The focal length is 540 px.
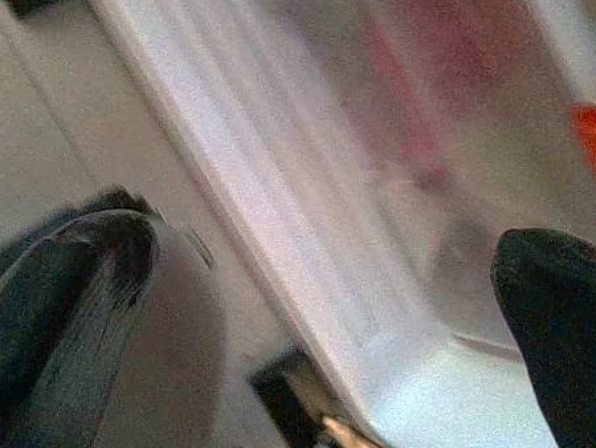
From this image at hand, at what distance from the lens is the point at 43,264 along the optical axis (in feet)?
0.226

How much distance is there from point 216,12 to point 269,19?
0.188 ft

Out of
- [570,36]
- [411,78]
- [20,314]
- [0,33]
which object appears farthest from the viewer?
[0,33]

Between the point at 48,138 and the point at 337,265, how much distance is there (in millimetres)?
335

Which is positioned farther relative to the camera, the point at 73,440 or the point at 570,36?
the point at 570,36

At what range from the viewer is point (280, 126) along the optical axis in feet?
1.714

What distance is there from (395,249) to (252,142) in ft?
0.600

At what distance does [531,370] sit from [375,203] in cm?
45.0

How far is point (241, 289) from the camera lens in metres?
0.606

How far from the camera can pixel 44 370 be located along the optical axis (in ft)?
0.202

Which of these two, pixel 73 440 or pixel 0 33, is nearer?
pixel 73 440

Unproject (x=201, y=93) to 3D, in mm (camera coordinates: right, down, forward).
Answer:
(-93, -126, 511)

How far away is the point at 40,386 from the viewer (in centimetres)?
6.1

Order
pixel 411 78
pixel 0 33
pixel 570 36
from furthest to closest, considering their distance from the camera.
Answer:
pixel 0 33, pixel 411 78, pixel 570 36

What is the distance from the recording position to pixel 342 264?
550mm

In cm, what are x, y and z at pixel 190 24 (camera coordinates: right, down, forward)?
(-10.3, -19.0, 50.1)

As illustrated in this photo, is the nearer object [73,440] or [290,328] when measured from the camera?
[73,440]

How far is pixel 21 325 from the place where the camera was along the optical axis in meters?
0.061

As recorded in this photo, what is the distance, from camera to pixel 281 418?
604 mm

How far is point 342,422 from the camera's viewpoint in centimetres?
59.0

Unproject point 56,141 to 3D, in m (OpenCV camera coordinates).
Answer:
(-0.261, -0.089, 0.564)

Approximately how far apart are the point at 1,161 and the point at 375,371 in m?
0.447
